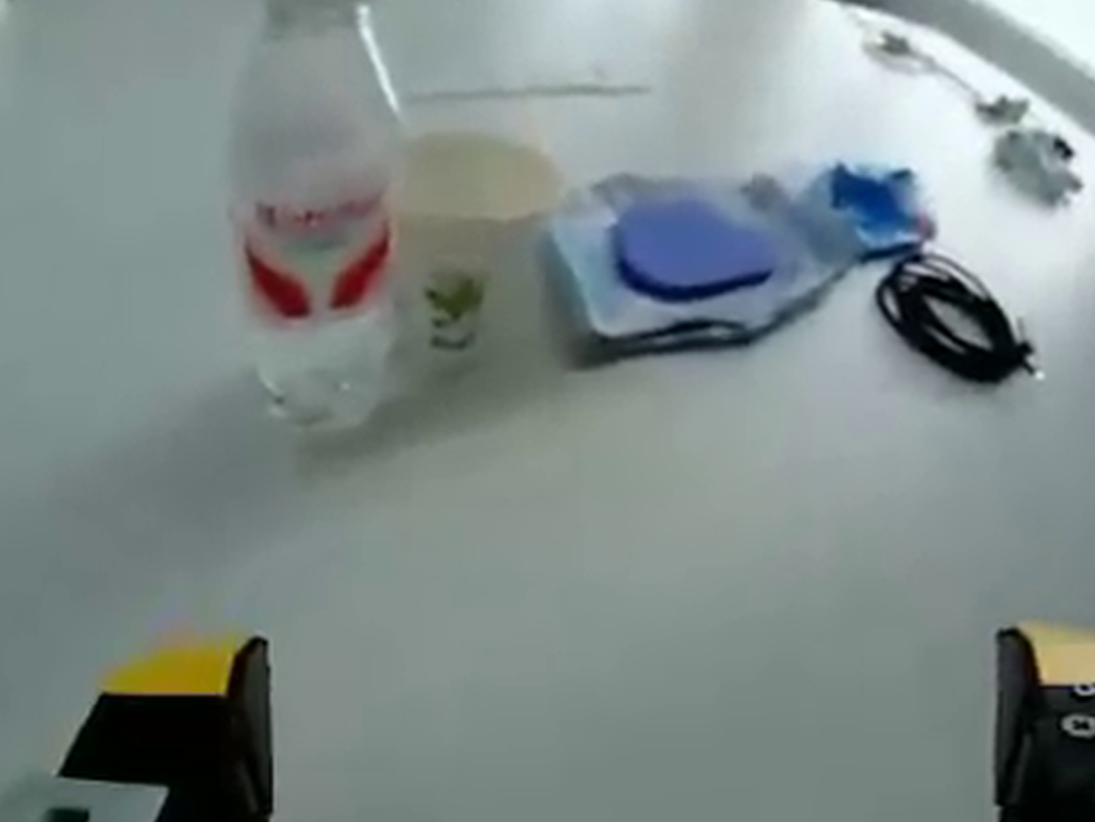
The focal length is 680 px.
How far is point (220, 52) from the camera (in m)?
0.470
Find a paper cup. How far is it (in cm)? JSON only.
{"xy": [477, 195], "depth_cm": 24.2}
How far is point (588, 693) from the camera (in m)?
0.198
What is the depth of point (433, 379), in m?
0.279
